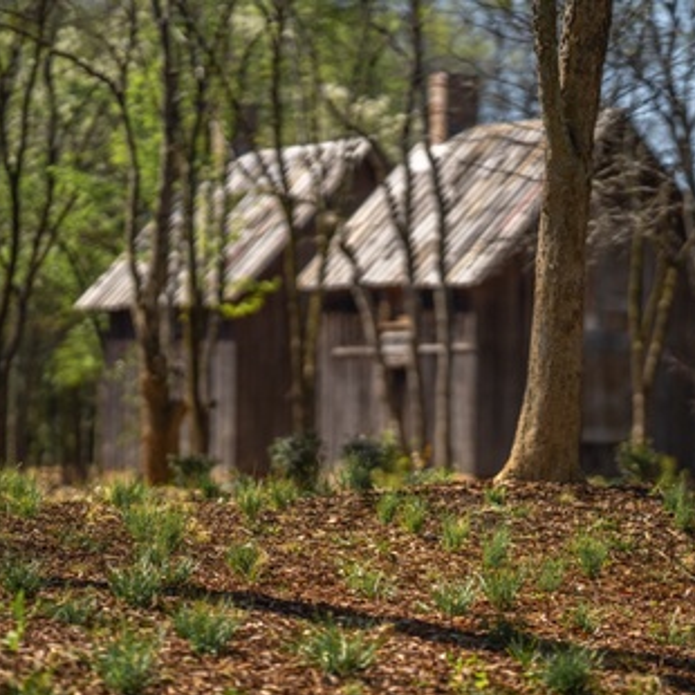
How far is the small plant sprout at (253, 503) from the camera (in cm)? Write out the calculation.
Edge pixels: (250, 478), (250, 522)
Physical size ~ 25.7 cm
Size in pixels = 522 - 478 = 44 px
Focal length ~ 1990 px
Distance = focal length * physical size / size in pixels = 1990 * 25.7 / 44 = 1162.3 cm
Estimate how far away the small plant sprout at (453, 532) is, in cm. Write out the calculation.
Edge pixels: (451, 513), (451, 550)
Physical size ~ 19.9 cm
Size in pixels = 550 - 513 = 37 px
Distance = focal length * physical size / size in pixels = 1990 * 19.9 / 37 = 1070.3 cm
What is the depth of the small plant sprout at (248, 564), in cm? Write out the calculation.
Edge pixels: (224, 558), (267, 558)
Physical size ~ 20.9 cm
Size in pixels = 267 - 224 = 43 px
Distance = focal length * physical size / size in pixels = 1990 * 20.9 / 43 = 967.2 cm
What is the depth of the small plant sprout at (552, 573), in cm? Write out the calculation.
Edge pixels: (550, 559), (550, 592)
Physical size ~ 16.1 cm
Size in pixels = 592 - 559 = 33 px
Distance = focal length * physical size / size in pixels = 1990 * 16.1 / 33 = 970.9 cm
